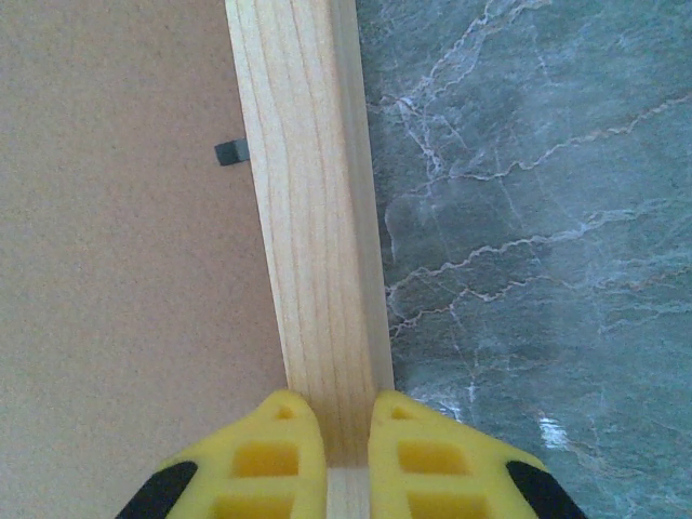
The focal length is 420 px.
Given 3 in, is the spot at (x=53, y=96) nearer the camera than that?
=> no
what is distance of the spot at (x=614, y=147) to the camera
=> 3.4 in or so.
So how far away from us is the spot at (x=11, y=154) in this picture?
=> 4.7 in or so.
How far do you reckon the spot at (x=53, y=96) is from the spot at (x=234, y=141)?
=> I get 2.1 in.
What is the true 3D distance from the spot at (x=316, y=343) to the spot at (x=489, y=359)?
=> Roughly 1.8 in in a straight line.
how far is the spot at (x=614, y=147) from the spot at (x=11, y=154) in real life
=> 6.1 in
